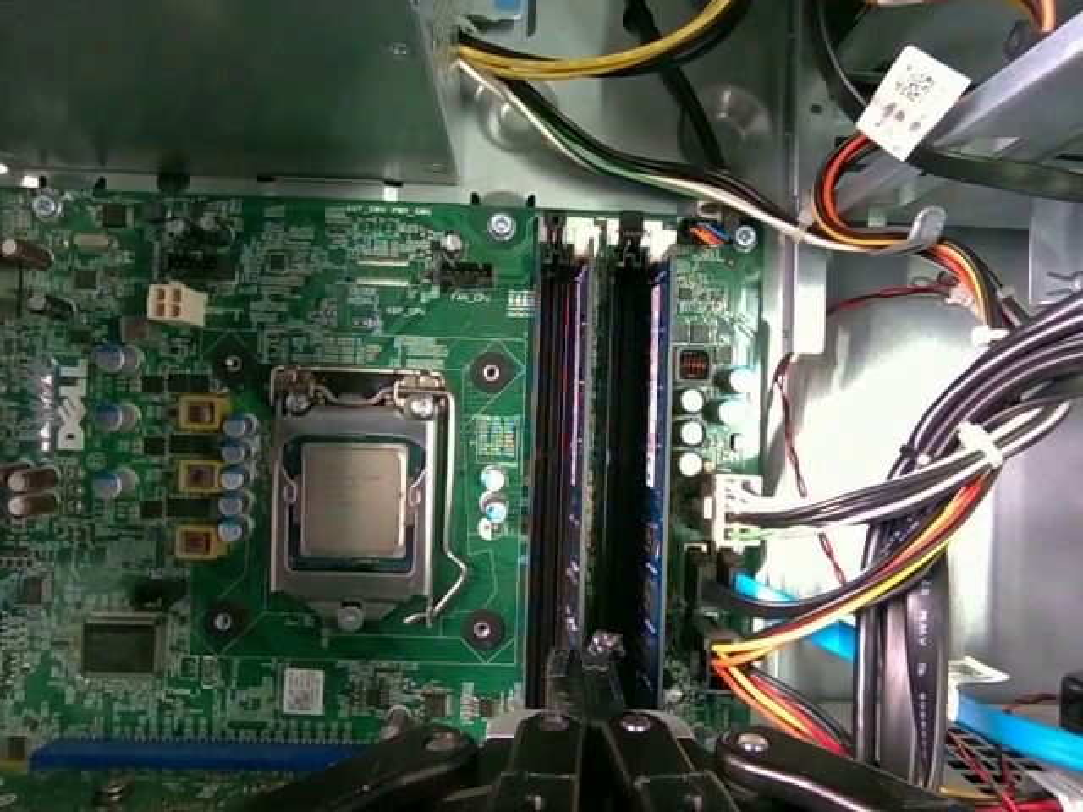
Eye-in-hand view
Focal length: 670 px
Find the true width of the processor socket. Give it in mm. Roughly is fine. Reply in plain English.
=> Somewhere near 30 mm.
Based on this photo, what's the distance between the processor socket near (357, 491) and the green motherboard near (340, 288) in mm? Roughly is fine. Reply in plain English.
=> About 60 mm, straight-line.
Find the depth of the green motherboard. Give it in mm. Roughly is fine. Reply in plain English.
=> Close to 196 mm.
